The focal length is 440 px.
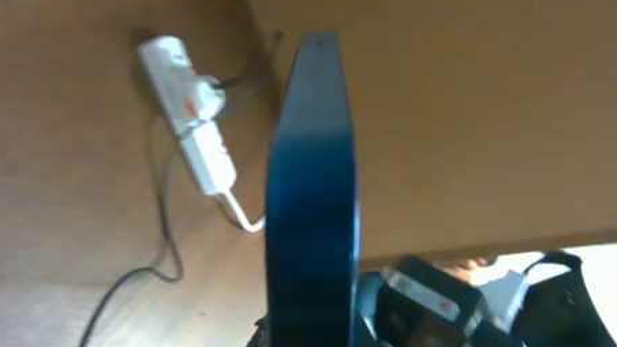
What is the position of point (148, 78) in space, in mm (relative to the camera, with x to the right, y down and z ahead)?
(-192, -114, 536)

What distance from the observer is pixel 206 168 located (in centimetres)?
57.5

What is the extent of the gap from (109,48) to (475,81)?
62.7cm

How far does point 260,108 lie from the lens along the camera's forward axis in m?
0.82

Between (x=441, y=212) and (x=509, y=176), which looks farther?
(x=441, y=212)

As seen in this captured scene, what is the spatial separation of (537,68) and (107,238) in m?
0.75

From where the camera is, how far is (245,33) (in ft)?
2.71

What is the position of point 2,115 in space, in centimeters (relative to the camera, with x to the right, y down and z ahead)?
(-24.2, -4.6, 35.6)

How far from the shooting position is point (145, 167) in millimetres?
497

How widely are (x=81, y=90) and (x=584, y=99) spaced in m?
0.81

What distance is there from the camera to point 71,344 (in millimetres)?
368

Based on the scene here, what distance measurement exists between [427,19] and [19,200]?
702mm

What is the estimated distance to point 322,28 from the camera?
33.89 inches

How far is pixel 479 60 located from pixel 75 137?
0.68 metres

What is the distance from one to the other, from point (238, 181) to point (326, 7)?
393mm

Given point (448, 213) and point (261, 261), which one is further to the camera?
point (448, 213)

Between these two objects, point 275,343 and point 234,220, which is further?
point 234,220

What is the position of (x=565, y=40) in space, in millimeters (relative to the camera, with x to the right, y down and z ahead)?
(454, -235, 758)

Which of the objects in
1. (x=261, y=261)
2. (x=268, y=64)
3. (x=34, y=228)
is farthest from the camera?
(x=268, y=64)

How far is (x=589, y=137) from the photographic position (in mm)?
804

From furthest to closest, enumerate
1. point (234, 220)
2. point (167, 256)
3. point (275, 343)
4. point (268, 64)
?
1. point (268, 64)
2. point (234, 220)
3. point (167, 256)
4. point (275, 343)

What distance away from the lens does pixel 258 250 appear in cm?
69.7

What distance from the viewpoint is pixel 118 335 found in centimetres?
41.3
